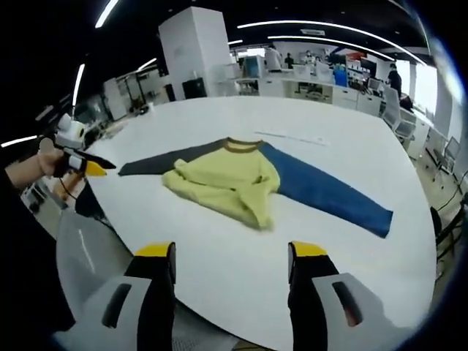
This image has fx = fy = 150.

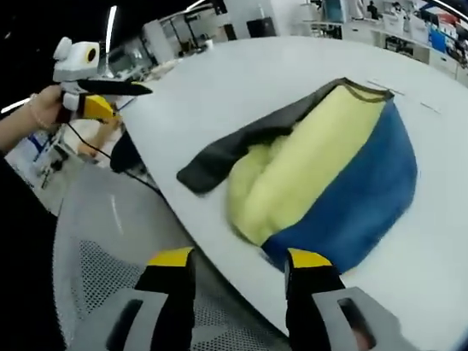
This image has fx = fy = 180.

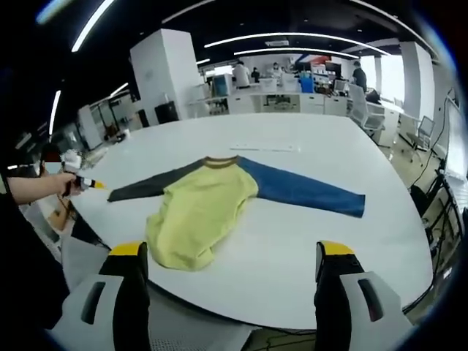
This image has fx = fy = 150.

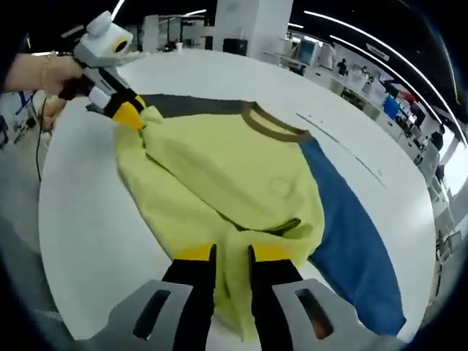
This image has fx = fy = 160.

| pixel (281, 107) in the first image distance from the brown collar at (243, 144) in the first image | 47.6 cm. |
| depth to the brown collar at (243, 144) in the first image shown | 51.5 cm. |
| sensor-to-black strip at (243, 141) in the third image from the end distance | 30.0 cm. |
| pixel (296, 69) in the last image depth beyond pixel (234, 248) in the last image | 290.8 cm. |
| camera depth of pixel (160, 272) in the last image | 11.0 cm. |
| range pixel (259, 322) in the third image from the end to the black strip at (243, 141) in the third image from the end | 26.5 cm. |
